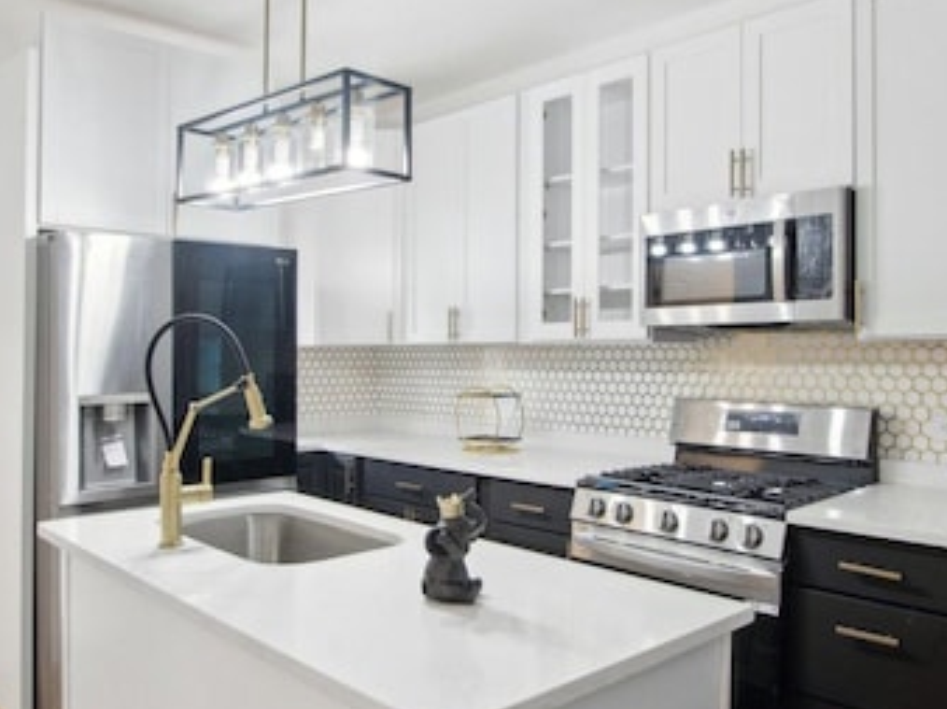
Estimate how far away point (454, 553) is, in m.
1.616
